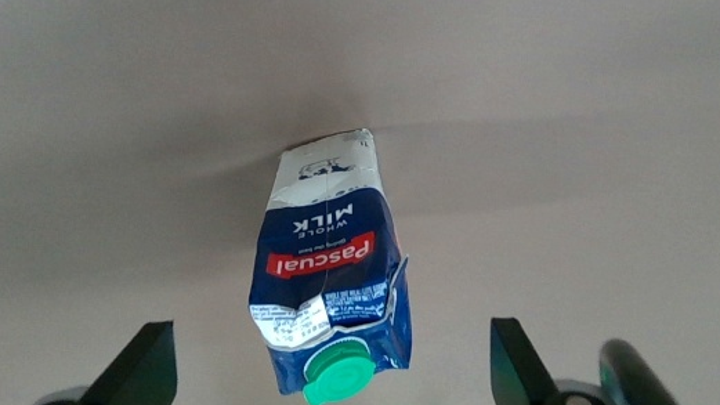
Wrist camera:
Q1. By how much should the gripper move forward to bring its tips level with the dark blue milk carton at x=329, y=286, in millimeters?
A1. I'd say 82 millimeters.

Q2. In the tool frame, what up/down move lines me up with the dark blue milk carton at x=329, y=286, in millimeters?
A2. The gripper should go 21 millimeters down.

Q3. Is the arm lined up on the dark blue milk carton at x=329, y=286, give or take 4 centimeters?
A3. Yes

